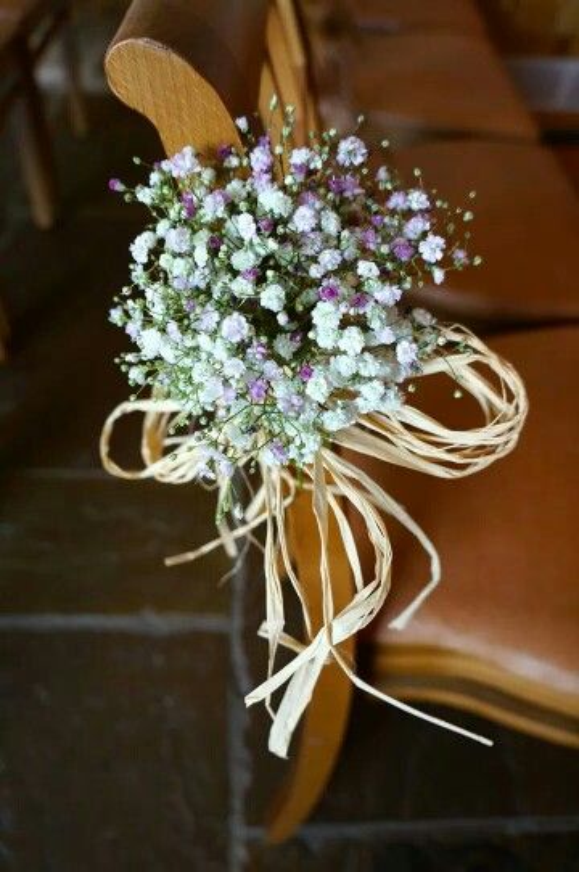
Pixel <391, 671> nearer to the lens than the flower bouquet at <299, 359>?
No.
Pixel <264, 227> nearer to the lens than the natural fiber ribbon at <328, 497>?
Yes.
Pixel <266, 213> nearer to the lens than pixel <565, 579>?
Yes.
